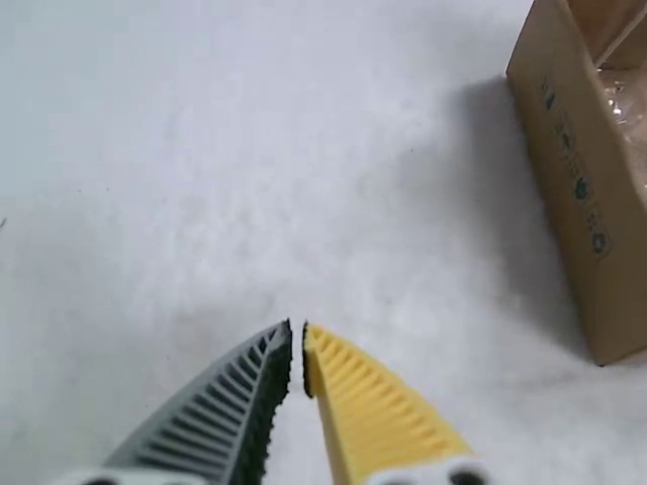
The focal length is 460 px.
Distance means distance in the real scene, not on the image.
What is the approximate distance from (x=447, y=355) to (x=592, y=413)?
0.187 feet

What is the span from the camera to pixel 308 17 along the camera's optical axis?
0.283 m

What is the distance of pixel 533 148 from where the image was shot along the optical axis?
22.3 cm

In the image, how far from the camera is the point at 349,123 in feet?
0.795

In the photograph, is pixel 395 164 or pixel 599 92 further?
pixel 395 164

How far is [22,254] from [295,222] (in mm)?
124

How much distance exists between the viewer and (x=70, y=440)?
0.559 feet

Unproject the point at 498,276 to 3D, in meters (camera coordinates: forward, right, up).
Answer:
(0.199, 0.076, -0.014)

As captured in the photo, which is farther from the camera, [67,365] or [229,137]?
[229,137]

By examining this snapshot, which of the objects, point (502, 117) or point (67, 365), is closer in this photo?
point (67, 365)

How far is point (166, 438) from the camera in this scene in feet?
0.293

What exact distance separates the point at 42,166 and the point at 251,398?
0.644 ft

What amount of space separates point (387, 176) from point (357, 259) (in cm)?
4.9

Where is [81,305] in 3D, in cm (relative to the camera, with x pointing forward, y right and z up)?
(19.6, -10.4, -2.7)

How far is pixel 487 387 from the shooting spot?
0.178 meters

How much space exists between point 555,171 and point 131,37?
0.817ft

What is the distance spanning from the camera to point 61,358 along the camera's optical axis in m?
0.185

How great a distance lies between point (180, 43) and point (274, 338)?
0.221m

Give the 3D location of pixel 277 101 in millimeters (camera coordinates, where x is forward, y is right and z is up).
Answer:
(251, -26, 78)

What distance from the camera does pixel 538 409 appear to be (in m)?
0.174

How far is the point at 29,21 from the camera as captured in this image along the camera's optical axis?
0.934ft
